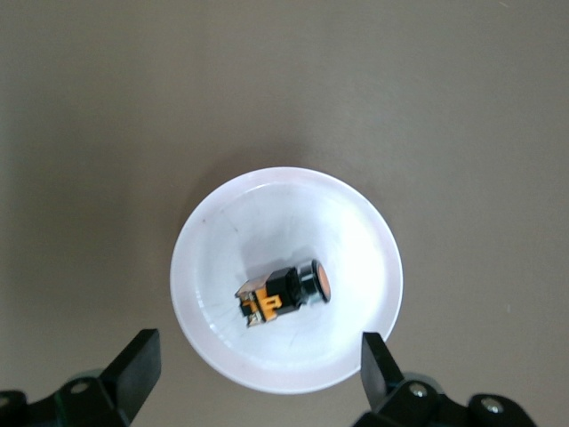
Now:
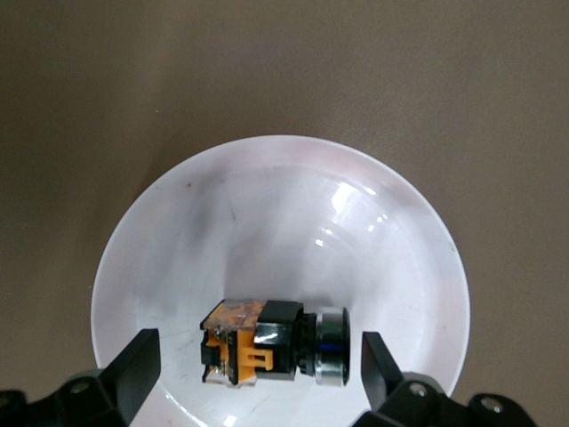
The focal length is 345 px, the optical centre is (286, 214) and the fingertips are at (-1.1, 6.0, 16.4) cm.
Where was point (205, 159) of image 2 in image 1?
[208, 202]
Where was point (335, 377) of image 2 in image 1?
[318, 299]
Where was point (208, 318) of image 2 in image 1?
[239, 290]
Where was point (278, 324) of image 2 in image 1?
[277, 280]
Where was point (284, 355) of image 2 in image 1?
[285, 295]
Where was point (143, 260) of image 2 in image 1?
[194, 273]
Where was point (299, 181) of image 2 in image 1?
[267, 195]
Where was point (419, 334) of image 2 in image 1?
[369, 261]
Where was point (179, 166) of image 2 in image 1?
[194, 212]
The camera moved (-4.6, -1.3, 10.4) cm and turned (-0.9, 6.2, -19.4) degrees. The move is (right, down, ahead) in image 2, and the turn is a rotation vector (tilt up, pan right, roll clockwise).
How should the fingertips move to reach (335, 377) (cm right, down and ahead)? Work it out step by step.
Match in image 1: (318, 299)
Lens distortion: small
With the camera's turn undone = (318, 299) rotated by (0.9, -6.2, 19.4) degrees = (252, 293)
Parallax in y = 293 - 377 = -84 px
Pixels from centre = 293 - 214 = 79 px
Depth = (focal length * move down - pixels from centre * move ahead) / parallax = (345 * (-1.3) - 79 * 10.4) / (-84) = (-448.5 - 821.6) / (-84) = -1270.1 / (-84) = 15.1 cm
Right of the camera = (x - centre x) * depth / focal length = (335 - 286) * 15.1 / 345 = 2.1 cm
Down from the camera = (y - centre y) * depth / focal length = (377 - 214) * 15.1 / 345 = 7.1 cm
From the fingertips = (right, down, depth) - fingertips = (2.1, 7.1, 15.1) - (-1.1, 6.0, 16.4) = (3.2, 1.1, -1.3) cm
Would the fingertips close on that exact spot? maybe
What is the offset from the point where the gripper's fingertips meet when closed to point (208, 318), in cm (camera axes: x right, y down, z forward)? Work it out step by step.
Match in image 1: (239, 290)
Lens distortion: small
With the camera's turn undone = (239, 290) rotated by (0.9, -6.2, 19.4) degrees = (179, 260)
Parallax in y = 260 - 318 = -58 px
Pixels from centre = 260 - 214 = 46 px
Depth = (focal length * move down - pixels from centre * move ahead) / parallax = (345 * (-1.3) - 46 * 10.4) / (-58) = (-448.5 - 478.4) / (-58) = -926.9 / (-58) = 16.0 cm
Right of the camera = (x - centre x) * depth / focal length = (208 - 286) * 16.0 / 345 = -3.6 cm
Down from the camera = (y - centre y) * depth / focal length = (318 - 214) * 16.0 / 345 = 4.8 cm
From the fingertips = (right, down, depth) - fingertips = (-3.6, 4.8, 16.0) - (-1.1, 6.0, 16.4) = (-2.5, -1.2, -0.4) cm
Would the fingertips close on that exact spot? maybe
